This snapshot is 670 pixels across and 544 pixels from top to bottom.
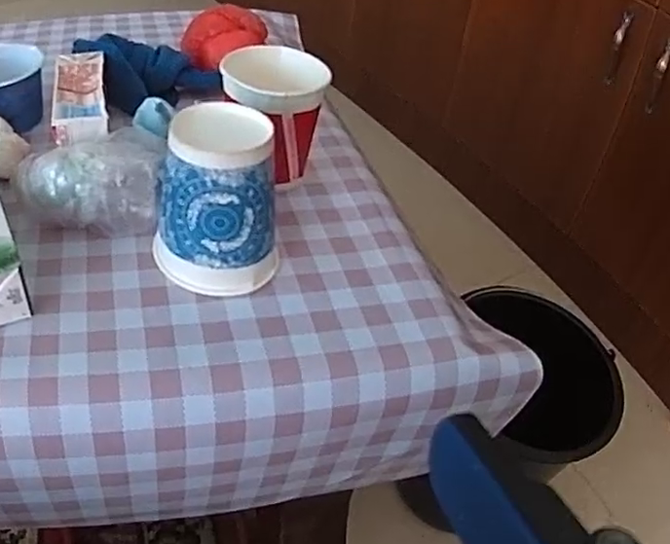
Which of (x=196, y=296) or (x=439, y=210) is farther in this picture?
(x=439, y=210)

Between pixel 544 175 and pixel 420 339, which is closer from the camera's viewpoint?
pixel 420 339

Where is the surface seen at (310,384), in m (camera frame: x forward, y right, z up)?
(0.285, -0.011, -0.054)

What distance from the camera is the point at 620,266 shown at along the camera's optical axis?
97.9cm

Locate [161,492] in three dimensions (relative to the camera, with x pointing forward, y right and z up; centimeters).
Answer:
(29.0, -8.7, -11.8)

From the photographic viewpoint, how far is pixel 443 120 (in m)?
1.259

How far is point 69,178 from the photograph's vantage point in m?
0.300

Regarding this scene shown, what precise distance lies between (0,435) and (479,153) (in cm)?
111.3

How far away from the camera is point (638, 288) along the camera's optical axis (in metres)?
0.955

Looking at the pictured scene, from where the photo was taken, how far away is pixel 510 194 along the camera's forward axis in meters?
1.162

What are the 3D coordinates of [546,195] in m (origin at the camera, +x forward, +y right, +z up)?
(1.081, 0.411, 0.138)

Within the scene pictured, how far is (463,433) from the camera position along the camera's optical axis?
0.347 feet

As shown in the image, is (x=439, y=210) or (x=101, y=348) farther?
(x=439, y=210)

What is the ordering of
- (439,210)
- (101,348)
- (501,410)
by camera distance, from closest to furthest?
(101,348) → (501,410) → (439,210)

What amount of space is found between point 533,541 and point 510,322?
2.225 ft

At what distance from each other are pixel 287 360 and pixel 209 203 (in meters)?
0.085

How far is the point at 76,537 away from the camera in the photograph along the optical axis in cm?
51.0

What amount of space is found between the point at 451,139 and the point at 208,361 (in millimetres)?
1076

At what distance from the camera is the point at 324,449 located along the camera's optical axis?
1.016 feet

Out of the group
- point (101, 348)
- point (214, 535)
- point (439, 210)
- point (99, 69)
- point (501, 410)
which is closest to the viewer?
point (101, 348)

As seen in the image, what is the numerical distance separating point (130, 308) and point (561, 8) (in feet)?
3.078

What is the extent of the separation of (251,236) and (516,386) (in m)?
0.176

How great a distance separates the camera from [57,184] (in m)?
0.299
